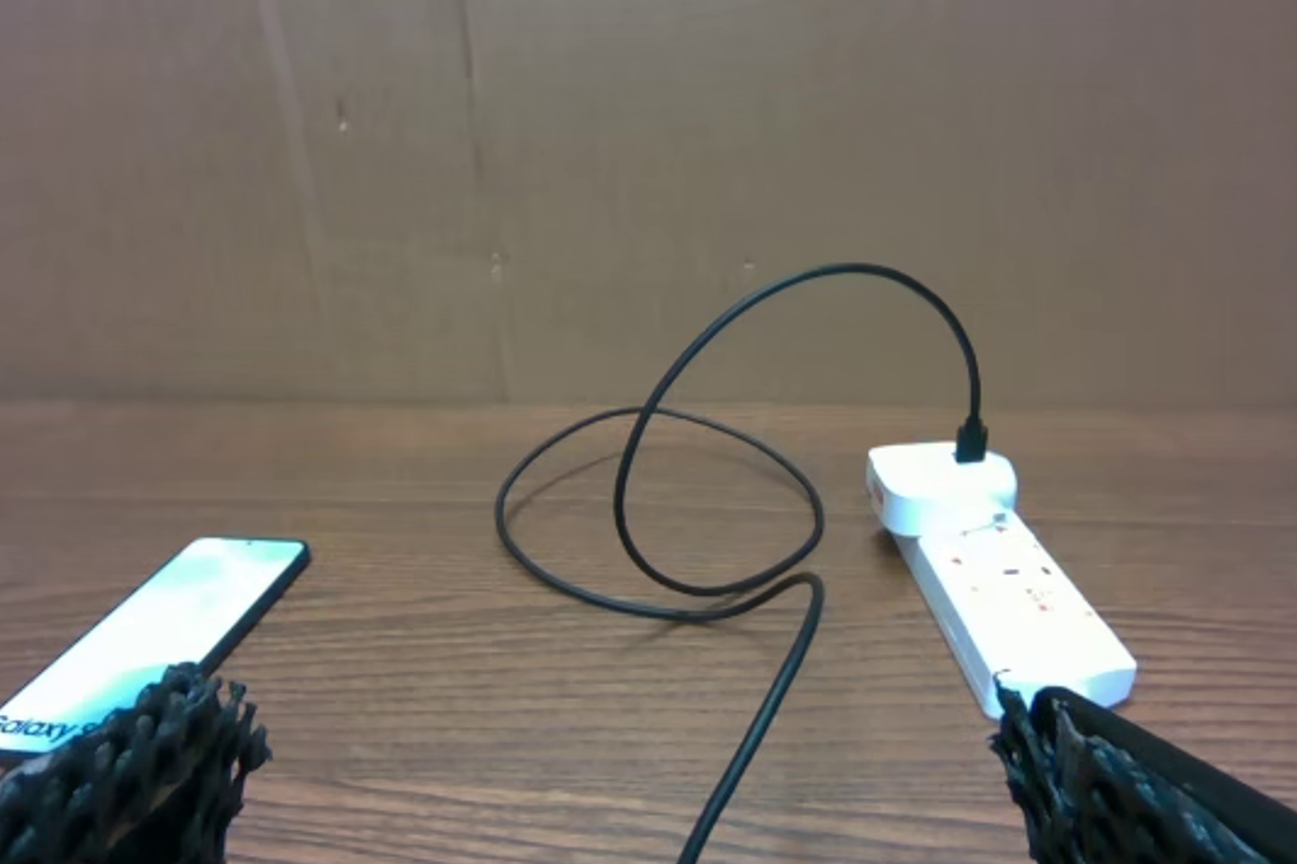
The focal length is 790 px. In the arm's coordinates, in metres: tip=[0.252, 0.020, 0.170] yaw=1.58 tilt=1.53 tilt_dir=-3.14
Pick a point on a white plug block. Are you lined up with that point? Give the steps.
White plug block: pixel (1028, 636)
Going straight down, the gripper lands: below the picture
Gap right in the picture: about 0.159 m
Gap up in the picture: about 0.193 m
Picture right, in the arm's axes = (cos(yaw), sin(yaw)) = (cos(1.58), sin(1.58)) = (-0.009, 1.000)
Picture up, in the arm's axes = (-sin(yaw), cos(yaw)) = (-1.000, -0.009)
Move = gap right * picture right + gap up * picture up = 0.159 * (-0.009, 1.000) + 0.193 * (-1.000, -0.009) = (-0.194, 0.157) m
Target = tip + move = (0.252, 0.020) + (-0.194, 0.157) = (0.058, 0.177) m
Length of the move = sqrt((-0.194)^2 + 0.157^2) = 0.250 m
Lined up (within 0.02 m)? 0.250 >= 0.02, so no
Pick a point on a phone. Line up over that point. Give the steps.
Phone: pixel (191, 612)
Going straight down, the gripper lands: below the picture
Gap right in the picture: about -0.234 m
Gap up in the picture: about 0.244 m
Picture right, in the arm's axes = (cos(yaw), sin(yaw)) = (cos(1.58), sin(1.58)) = (-0.009, 1.000)
Picture up, in the arm's axes = (-sin(yaw), cos(yaw)) = (-1.000, -0.009)
Move = gap right * picture right + gap up * picture up = -0.234 * (-0.009, 1.000) + 0.244 * (-1.000, -0.009) = (-0.242, -0.236) m
Target = tip + move = (0.252, 0.020) + (-0.242, -0.236) = (0.010, -0.216) m
Length of the move = sqrt((-0.242)^2 + (-0.236)^2) = 0.338 m
Lined up to begin with (within 0.02 m)? 0.338 >= 0.02, so no
